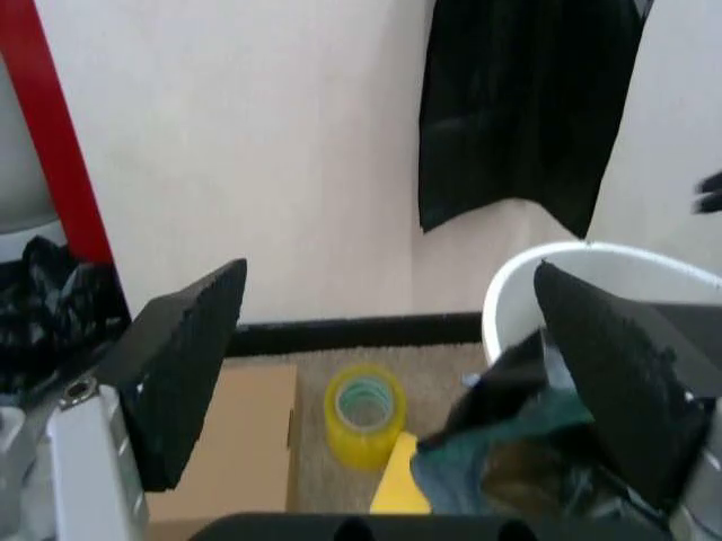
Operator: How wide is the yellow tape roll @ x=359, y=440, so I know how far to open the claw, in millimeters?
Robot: About 116 mm across.
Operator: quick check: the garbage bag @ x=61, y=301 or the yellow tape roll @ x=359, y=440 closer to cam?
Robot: the yellow tape roll
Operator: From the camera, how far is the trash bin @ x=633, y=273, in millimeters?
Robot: 362 mm.
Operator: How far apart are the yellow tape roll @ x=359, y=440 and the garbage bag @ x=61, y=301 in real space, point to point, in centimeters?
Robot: Estimated: 60.4 cm.
